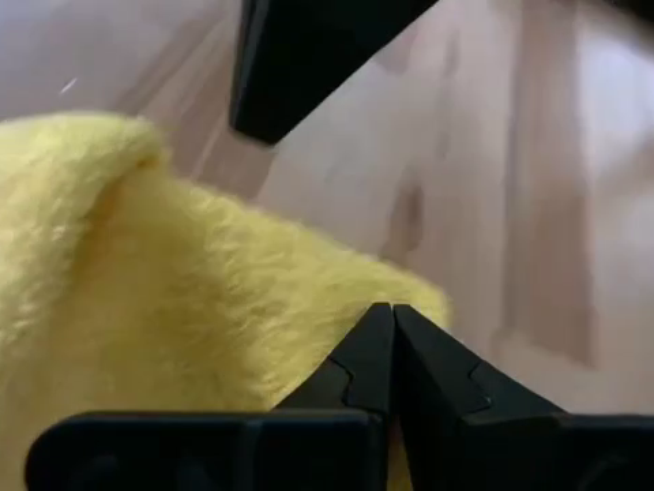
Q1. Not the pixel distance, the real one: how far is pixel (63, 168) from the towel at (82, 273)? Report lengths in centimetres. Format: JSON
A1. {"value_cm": 2.4}

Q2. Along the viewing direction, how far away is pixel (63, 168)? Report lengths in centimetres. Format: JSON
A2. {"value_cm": 10.1}

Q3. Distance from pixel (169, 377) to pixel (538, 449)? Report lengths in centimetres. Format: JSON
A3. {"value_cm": 9.0}

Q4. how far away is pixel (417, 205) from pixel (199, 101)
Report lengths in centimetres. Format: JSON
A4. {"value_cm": 8.5}

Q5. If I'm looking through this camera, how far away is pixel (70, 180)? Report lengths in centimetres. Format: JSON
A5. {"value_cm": 10.1}

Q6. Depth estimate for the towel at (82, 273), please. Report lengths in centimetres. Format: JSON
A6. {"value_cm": 10.3}

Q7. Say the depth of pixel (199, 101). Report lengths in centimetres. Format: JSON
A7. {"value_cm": 15.6}

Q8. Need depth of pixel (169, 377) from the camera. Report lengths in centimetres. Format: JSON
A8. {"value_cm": 10.7}

